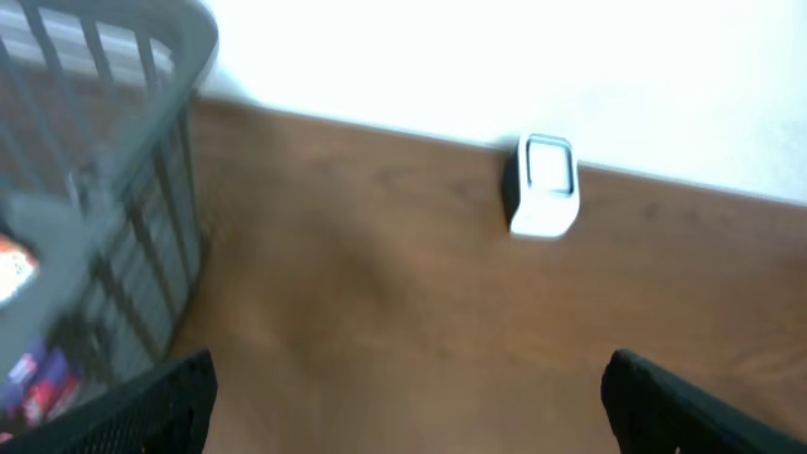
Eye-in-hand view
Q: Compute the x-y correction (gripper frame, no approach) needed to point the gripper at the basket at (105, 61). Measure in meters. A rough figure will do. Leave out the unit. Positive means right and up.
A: -0.22, 0.05
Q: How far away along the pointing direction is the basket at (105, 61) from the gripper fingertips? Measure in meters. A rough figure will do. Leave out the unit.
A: 0.25
